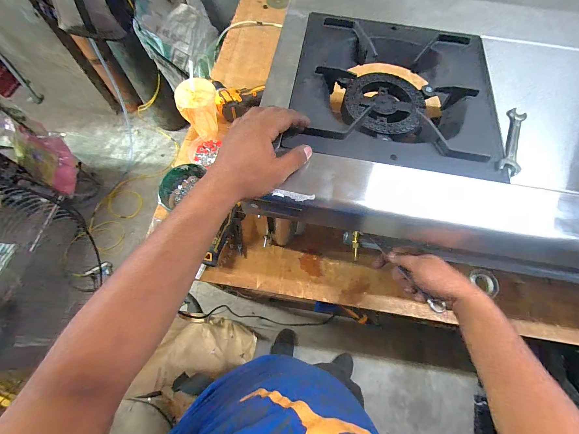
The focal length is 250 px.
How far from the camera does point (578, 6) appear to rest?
0.863 meters

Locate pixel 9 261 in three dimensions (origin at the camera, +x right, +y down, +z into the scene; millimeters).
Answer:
(-1214, 193, 1097)

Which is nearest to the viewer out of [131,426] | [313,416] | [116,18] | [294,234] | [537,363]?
[313,416]

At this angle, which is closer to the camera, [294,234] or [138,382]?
[294,234]

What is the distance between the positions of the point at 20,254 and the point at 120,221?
42.1cm

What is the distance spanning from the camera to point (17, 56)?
1332mm

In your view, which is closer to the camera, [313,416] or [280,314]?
[313,416]

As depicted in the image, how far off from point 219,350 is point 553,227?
1066 millimetres

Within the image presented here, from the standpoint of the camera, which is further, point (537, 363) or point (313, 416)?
point (537, 363)

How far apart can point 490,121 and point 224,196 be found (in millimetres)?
387

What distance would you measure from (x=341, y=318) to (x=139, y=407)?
97.2cm

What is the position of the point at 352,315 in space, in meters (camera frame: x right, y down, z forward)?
(0.241, 0.377, 0.964)

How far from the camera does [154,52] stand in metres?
1.092

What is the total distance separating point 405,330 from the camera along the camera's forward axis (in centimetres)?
123.7

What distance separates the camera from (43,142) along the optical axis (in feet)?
3.603

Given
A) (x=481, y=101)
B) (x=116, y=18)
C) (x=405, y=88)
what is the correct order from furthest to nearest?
(x=116, y=18)
(x=405, y=88)
(x=481, y=101)

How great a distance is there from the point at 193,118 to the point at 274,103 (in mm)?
345

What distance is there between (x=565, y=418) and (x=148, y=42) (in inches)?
59.36

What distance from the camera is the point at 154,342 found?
268 mm

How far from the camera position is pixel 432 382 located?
46.59 inches

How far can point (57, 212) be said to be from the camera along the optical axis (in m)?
1.265

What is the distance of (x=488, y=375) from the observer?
1.058 feet

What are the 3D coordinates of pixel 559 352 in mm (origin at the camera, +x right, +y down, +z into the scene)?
(970, 487, 910)
